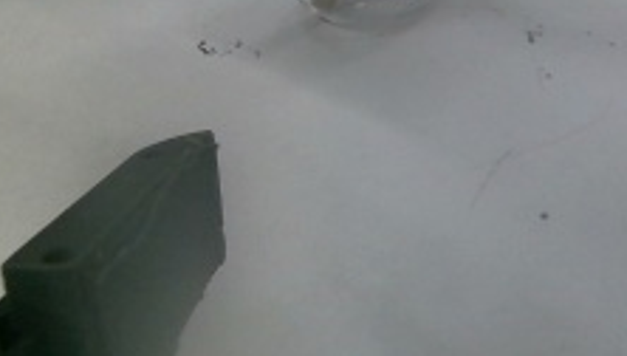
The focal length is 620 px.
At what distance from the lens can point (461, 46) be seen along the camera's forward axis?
0.739ft

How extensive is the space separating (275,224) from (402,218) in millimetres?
37

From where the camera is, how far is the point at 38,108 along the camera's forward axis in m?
0.249

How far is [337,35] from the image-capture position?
0.246 metres

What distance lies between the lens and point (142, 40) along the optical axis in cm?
27.1

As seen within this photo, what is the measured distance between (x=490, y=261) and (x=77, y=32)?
213 millimetres

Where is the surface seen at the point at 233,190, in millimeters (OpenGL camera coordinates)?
(-24, -4, -198)

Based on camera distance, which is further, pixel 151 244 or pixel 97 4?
pixel 97 4

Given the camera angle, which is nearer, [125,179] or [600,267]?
[125,179]

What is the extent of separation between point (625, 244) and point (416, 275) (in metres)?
0.056

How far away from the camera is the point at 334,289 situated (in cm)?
16.5

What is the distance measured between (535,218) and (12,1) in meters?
0.274

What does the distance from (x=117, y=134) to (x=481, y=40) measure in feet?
0.448

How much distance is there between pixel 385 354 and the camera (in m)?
0.149

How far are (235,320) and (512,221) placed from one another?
7.8 cm

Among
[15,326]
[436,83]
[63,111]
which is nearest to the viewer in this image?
[15,326]

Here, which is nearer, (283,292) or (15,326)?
(15,326)

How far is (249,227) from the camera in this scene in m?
0.186

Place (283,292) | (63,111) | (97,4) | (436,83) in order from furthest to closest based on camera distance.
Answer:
(97,4)
(63,111)
(436,83)
(283,292)

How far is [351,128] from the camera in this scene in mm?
206

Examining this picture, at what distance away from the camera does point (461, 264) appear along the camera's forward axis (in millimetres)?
161

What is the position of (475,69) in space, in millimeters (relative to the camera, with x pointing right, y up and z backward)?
(59, 39, -214)

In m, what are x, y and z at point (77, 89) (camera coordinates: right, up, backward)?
(-0.090, 0.035, -0.253)
